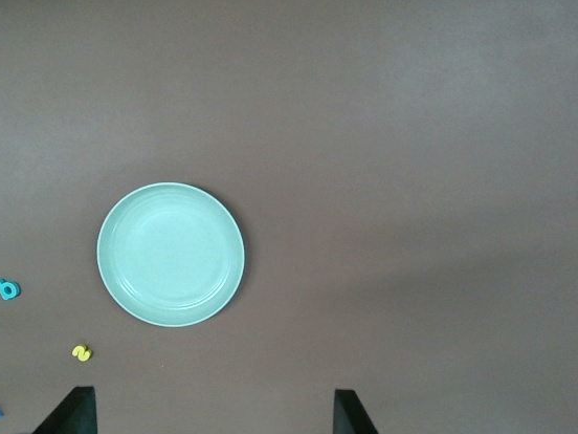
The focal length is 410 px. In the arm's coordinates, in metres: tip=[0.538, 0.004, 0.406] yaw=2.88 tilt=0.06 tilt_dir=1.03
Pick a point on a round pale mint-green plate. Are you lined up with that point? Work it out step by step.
Round pale mint-green plate: at (170, 248)
Going straight down, the gripper lands at: (239, 245)
Offset right in the image ≈ -0.097 m
Offset up in the image ≈ -0.006 m
Image right, in the arm's axes = (cos(yaw), sin(yaw)) = (cos(2.88), sin(2.88)) = (-0.966, 0.259)
Image up, in the arm's axes = (-sin(yaw), cos(yaw)) = (-0.259, -0.966)
Move = offset right × image right + offset up × image up = -0.097 × (-0.966, 0.259) + (-0.006) × (-0.259, -0.966) = (0.095, -0.019) m
Goal = tip + move = (0.538, 0.004) + (0.095, -0.019) = (0.633, -0.015) m
Distance to move = √(0.095² + (-0.019)²) = 0.097 m
Lined up (within 0.02 m)? 0.097 ≥ 0.02, so no
